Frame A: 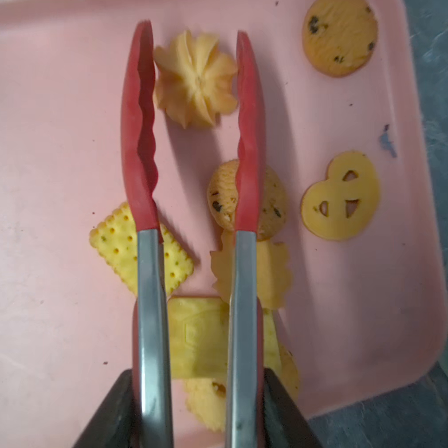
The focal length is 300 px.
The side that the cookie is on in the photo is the right.
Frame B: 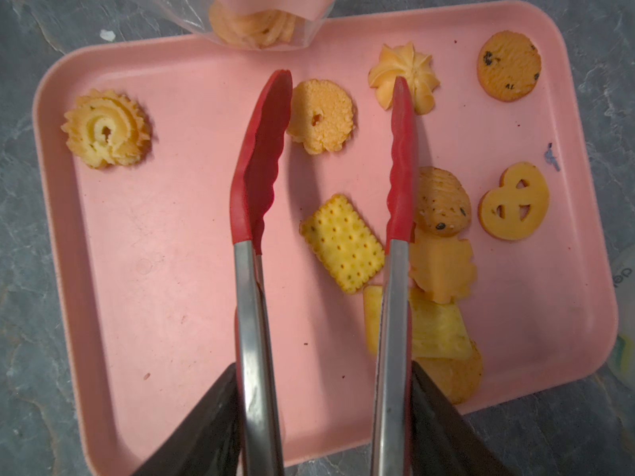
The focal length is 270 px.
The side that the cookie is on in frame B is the right.
